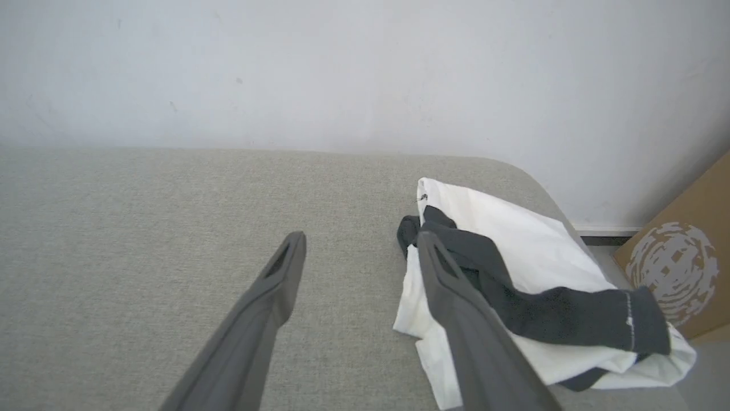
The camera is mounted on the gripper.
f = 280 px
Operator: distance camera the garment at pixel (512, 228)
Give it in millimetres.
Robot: approx. 251 mm
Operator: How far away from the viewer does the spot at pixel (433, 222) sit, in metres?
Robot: approx. 0.227 m
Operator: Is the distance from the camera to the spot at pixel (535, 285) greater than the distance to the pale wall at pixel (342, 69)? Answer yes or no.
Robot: no
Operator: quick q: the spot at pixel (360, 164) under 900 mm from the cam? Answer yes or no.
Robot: yes
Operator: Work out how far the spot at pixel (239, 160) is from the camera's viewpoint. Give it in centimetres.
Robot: approx. 36.2 cm
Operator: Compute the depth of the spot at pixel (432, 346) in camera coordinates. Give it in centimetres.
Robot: approx. 19.6 cm
